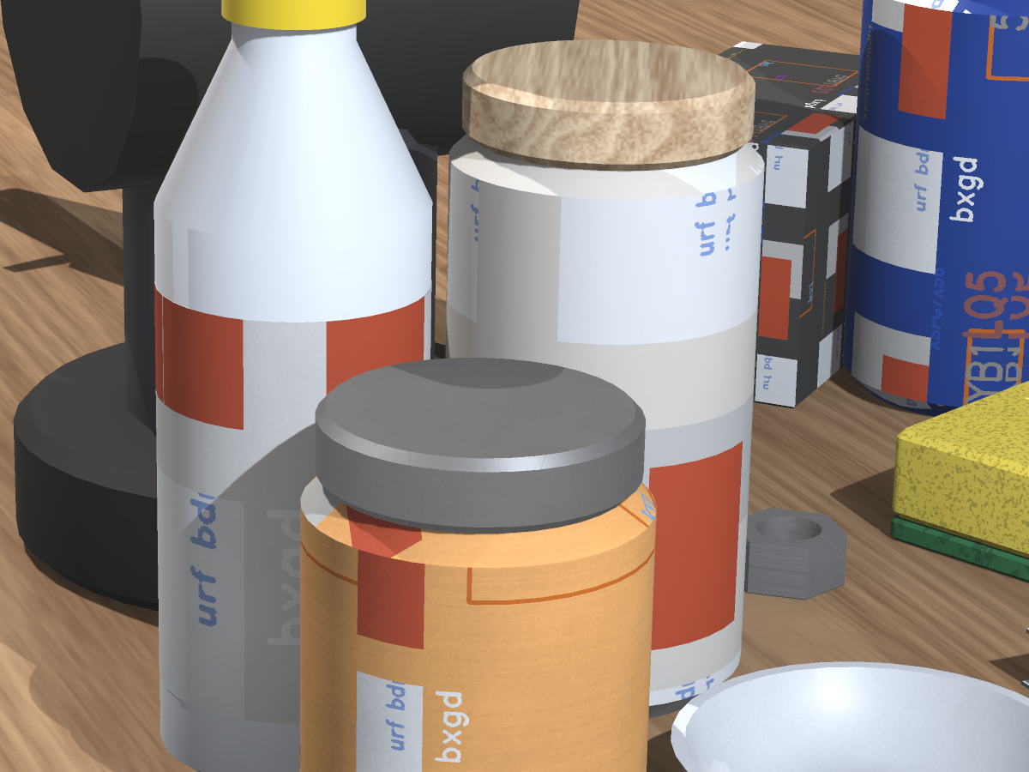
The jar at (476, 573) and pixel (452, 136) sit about 21.5cm from each other.
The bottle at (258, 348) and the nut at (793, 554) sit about 18.9cm from each other.
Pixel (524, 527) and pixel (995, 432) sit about 26.1cm from each other.
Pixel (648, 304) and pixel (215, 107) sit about 10.3cm from each other.
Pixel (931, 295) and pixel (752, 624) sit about 16.9cm from each other.
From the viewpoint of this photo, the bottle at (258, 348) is 67.8cm away.
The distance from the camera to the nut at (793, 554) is 81.4cm.
